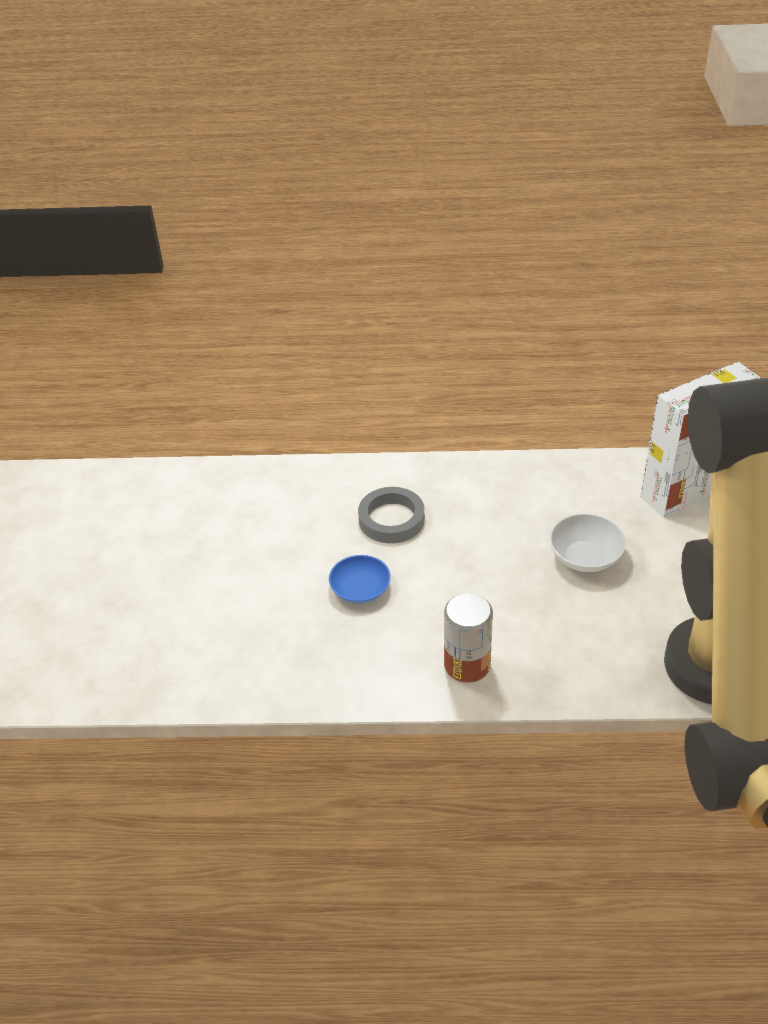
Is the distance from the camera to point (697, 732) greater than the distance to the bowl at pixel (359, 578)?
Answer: no
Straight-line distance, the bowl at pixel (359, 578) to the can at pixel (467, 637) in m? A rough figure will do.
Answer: 0.3
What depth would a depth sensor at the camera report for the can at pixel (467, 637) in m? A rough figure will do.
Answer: 1.5
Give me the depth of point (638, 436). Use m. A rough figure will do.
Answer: 2.9
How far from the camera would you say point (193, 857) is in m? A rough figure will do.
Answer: 2.1
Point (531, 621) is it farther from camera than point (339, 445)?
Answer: no
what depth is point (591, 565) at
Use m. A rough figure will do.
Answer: 1.7
